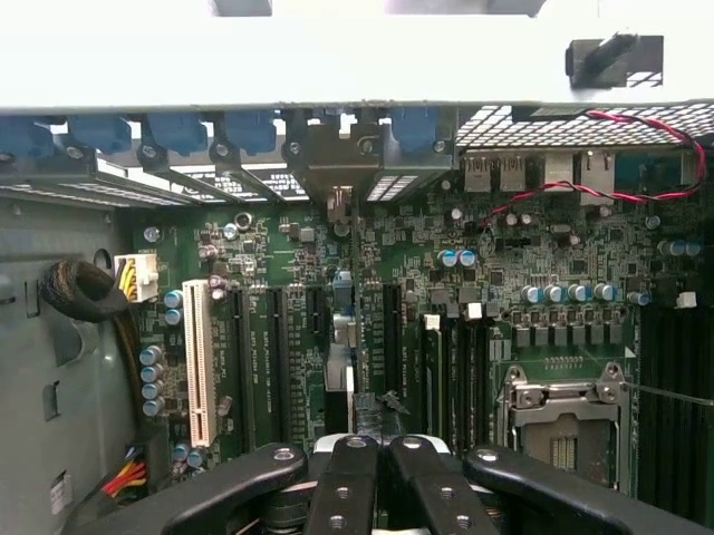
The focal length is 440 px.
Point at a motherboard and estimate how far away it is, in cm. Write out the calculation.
Position in the image: (427, 314)
Edge pixels: (141, 319), (639, 335)
Span in pixels = √((639 − 141)² + (335 − 319)²) = 498 px
Actual span ≈ 27.4 cm
Distance from the camera = focal length × actual span / span in pixels = 440 × 27.4 / 498 = 24.2 cm
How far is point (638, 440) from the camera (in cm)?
24.7
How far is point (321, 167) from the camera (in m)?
0.123
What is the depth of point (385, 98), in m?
0.082
